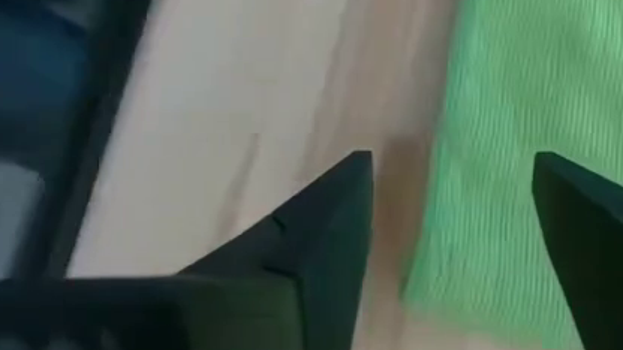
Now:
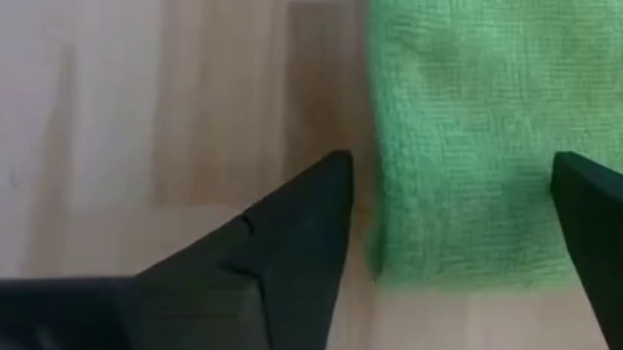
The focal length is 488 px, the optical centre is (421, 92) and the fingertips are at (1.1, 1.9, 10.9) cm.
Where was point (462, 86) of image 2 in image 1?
[487, 194]
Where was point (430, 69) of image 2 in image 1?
[468, 173]
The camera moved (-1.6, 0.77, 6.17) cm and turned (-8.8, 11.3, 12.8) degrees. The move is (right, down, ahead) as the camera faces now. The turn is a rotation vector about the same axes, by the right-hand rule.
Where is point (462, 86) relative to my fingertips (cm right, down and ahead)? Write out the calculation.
Same point in image 1: (487, 194)
Lens distortion: small
Corrected for the turn = (487, 194) rotated by (8.8, -11.3, -12.8) degrees = (403, 111)
Shift in x = 403 − 462 = -59 px
Pixels from centre = 403 − 421 = -18 px
Depth = (focal length × move right − pixels from centre × move ahead) ÷ shift = (488 × (-1.6) − (-18) × 6.17) ÷ (-59) = (-780.8 − (-111.06)) ÷ (-59) = -669.74 ÷ (-59) = 11.4 cm
Right of the camera = (x − centre x) × depth ÷ focal length = (462 − 421) × 11.4 ÷ 488 = 1.0 cm
Down from the camera = (y − centre y) × depth ÷ focal length = (86 − 92) × 11.4 ÷ 488 = -0.1 cm
From the fingertips = (right, down, depth) − fingertips = (1.0, -0.1, 11.4) − (1.1, 1.9, 10.9) = (-0.1, -2.0, 0.5) cm
Is that point where the fingertips would close? maybe
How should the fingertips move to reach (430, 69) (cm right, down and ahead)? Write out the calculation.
Same point in image 1: (468, 173)
Lens distortion: small
Corrected for the turn = (468, 173) rotated by (8.8, -11.3, -12.8) degrees = (380, 96)
Shift in x = 380 − 430 = -50 px
Pixels from centre = 380 − 421 = -41 px
Depth = (focal length × move right − pixels from centre × move ahead) ÷ shift = (488 × (-1.6) − (-41) × 6.17) ÷ (-50) = (-780.8 − (-252.97)) ÷ (-50) = -527.83 ÷ (-50) = 10.6 cm
Right of the camera = (x − centre x) × depth ÷ focal length = (430 − 421) × 10.6 ÷ 488 = 0.2 cm
Down from the camera = (y − centre y) × depth ÷ focal length = (69 − 92) × 10.6 ÷ 488 = -0.5 cm
From the fingertips = (right, down, depth) − fingertips = (0.2, -0.5, 10.6) − (1.1, 1.9, 10.9) = (-0.9, -2.4, -0.3) cm
Is that point where the fingertips would close? no
